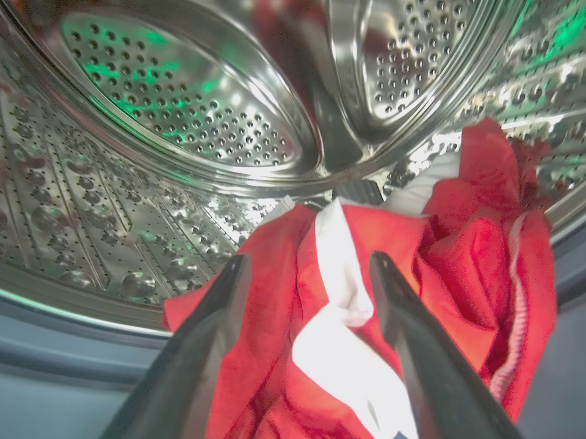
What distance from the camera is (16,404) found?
13.2 cm

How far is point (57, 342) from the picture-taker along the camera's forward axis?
160 millimetres

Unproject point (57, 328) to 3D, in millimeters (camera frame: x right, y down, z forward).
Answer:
(-131, 61, 166)

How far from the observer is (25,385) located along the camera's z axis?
139 mm

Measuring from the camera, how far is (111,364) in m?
0.162

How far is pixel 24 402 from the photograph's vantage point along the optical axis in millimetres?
134

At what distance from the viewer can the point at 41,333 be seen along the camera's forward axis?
16.0cm

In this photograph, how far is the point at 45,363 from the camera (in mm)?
150

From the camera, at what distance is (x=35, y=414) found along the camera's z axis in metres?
0.133

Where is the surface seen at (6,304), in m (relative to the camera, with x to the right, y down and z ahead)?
(-0.154, 0.046, 0.159)

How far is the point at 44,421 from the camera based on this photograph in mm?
132
